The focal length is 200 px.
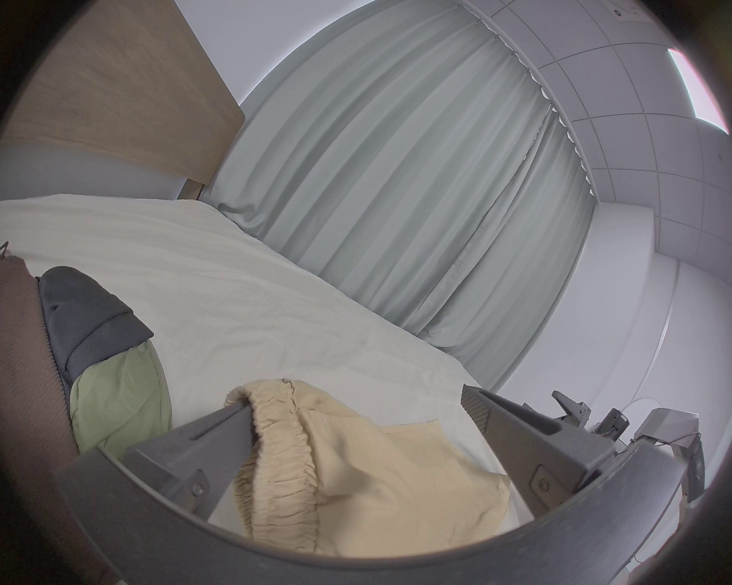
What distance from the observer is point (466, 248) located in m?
1.151

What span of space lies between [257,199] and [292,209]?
0.181m

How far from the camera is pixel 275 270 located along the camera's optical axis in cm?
67.0

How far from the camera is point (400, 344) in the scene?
87.2 centimetres

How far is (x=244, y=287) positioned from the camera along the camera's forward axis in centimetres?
41.9

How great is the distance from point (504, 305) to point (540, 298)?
0.506 m

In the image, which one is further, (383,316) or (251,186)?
(383,316)

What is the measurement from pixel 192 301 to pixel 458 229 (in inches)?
50.86

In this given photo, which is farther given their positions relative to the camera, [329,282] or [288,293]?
[329,282]

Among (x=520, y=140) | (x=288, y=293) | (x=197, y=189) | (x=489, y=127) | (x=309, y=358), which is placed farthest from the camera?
(x=520, y=140)

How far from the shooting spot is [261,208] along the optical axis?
87.0 cm

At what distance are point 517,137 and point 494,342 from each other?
164.1cm

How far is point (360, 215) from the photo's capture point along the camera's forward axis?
3.285ft

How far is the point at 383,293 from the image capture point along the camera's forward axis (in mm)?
1171

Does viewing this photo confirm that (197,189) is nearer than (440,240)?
Yes

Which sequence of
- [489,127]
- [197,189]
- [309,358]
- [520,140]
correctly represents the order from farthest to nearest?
[520,140] > [489,127] > [197,189] > [309,358]

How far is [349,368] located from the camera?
417 mm

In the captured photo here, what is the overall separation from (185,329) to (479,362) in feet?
6.122

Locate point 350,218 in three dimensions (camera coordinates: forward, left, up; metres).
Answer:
(0.991, 0.078, 0.386)

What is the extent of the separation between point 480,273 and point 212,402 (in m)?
1.454

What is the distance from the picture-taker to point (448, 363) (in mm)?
1094

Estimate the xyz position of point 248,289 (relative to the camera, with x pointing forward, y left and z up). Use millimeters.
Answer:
(424, 278, 9)

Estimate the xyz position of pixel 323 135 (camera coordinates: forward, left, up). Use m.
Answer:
(0.815, 0.212, 0.787)
